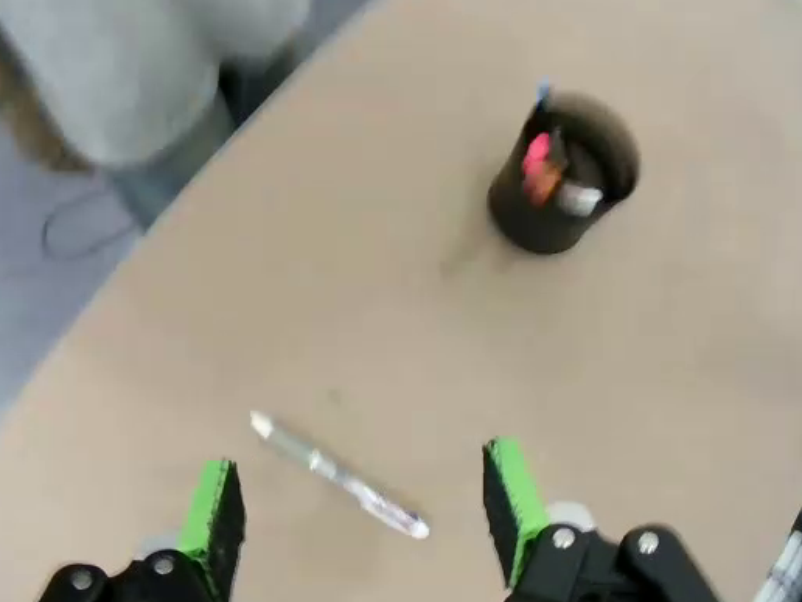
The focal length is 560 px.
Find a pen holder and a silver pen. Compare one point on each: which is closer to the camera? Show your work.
Pen holder: at (564, 171), depth ~ 31.5 cm
Silver pen: at (339, 476), depth ~ 36.5 cm
Comparison: 31.5 < 36.5
Closer: pen holder
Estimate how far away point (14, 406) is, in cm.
38.3
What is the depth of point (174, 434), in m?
0.380
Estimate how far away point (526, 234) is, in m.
0.385
